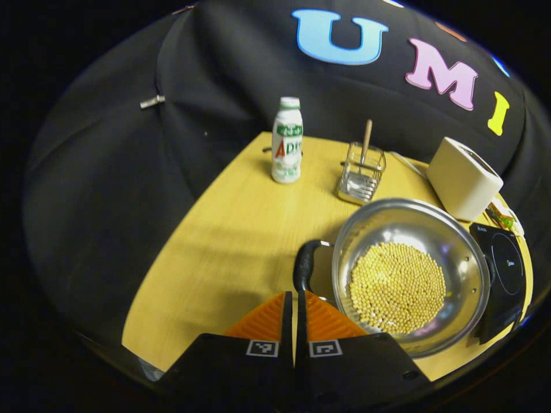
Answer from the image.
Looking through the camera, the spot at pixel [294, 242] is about 282 millimeters away.
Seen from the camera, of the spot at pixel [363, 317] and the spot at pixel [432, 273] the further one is the spot at pixel [432, 273].
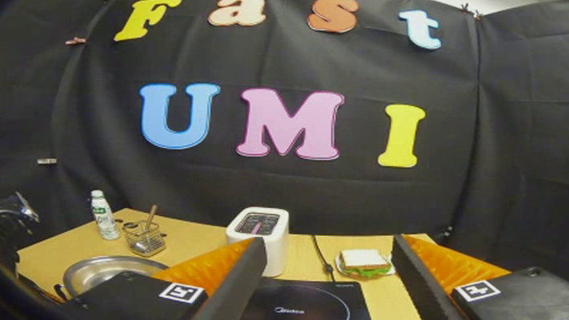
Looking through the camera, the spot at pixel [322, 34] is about 802 millimeters away.
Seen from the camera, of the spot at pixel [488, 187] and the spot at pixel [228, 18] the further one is the spot at pixel [228, 18].
